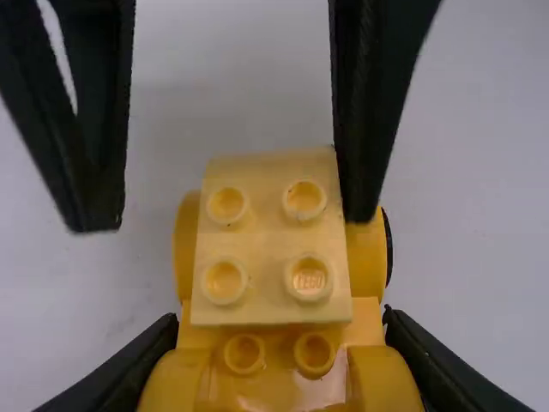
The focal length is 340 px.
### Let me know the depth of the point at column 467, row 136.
About 14.9 centimeters from the camera.

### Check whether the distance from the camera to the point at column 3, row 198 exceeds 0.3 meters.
No.

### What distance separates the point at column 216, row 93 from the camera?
Maybe 16.9 centimeters.

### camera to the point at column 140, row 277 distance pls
The depth is 11.3 centimeters.

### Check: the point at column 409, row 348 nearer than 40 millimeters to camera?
No.

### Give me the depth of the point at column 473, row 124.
Looks like 15.3 centimeters.

